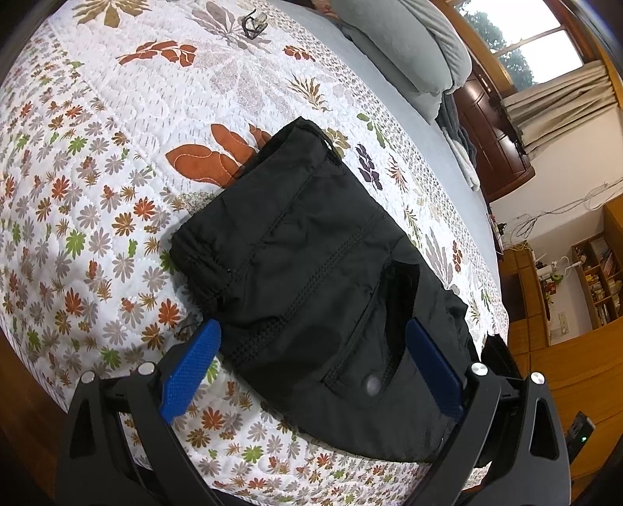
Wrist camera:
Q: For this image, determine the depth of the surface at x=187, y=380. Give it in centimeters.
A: Somewhere near 7.0 cm.
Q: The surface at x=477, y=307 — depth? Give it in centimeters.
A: That's 50.8 cm.
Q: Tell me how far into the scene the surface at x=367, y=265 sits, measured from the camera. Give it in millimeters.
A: It's 166 mm away.
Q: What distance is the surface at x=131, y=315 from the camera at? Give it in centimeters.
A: Roughly 9.1 cm.
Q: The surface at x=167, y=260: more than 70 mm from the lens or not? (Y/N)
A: Y.
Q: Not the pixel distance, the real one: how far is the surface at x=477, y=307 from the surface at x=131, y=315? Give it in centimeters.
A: Approximately 67.7 cm.
